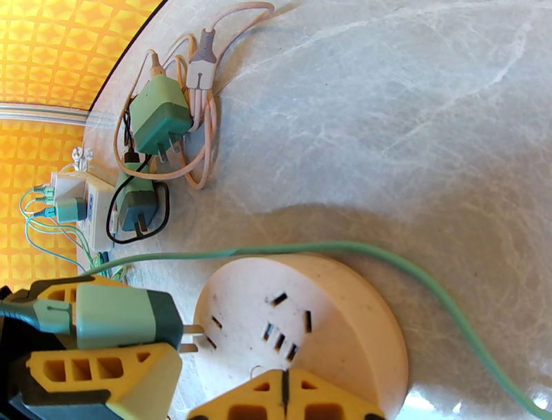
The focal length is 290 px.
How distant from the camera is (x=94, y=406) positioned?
0.062 m

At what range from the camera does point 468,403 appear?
0.074 metres

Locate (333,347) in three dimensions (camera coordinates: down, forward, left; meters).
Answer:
(0.035, 0.080, -0.014)

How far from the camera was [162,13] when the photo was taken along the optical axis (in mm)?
279

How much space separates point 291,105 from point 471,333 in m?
0.125

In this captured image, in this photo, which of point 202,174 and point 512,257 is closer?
point 512,257

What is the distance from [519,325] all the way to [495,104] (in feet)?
0.249

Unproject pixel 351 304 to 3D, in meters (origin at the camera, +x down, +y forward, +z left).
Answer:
(0.023, 0.082, -0.020)

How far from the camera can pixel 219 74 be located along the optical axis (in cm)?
17.2

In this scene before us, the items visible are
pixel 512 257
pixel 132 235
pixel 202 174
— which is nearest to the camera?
pixel 512 257

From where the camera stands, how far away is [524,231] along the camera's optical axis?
68 millimetres

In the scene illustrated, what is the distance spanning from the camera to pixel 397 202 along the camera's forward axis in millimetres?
99

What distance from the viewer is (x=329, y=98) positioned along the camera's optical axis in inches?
4.64

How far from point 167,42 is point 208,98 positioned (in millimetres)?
172

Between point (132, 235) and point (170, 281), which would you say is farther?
point (132, 235)

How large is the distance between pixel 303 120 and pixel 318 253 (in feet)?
0.197

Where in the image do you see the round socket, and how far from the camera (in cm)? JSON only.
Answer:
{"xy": [331, 338], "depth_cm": 8.0}

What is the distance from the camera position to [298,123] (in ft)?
0.424

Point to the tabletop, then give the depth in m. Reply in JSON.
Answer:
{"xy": [428, 124], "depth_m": 0.090}
